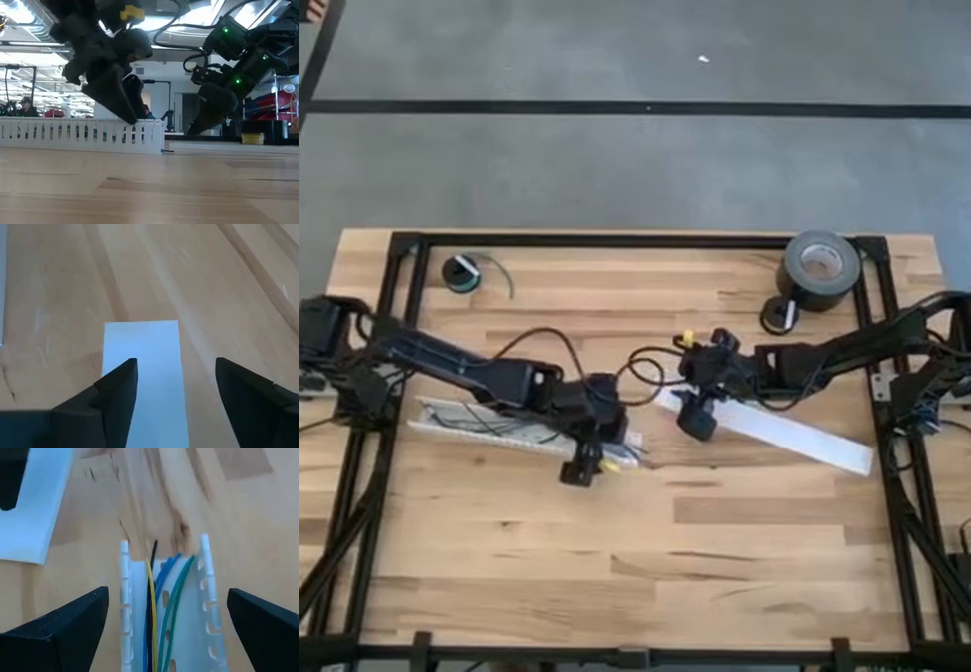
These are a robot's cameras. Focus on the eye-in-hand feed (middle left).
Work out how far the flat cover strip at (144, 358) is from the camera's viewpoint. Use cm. 13.5 centimetres.
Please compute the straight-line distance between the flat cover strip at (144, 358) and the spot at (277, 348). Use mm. Around 95 millimetres.
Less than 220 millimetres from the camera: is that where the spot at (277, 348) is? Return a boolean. True
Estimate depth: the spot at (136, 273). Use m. 0.165 metres.
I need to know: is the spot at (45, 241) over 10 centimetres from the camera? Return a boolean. True
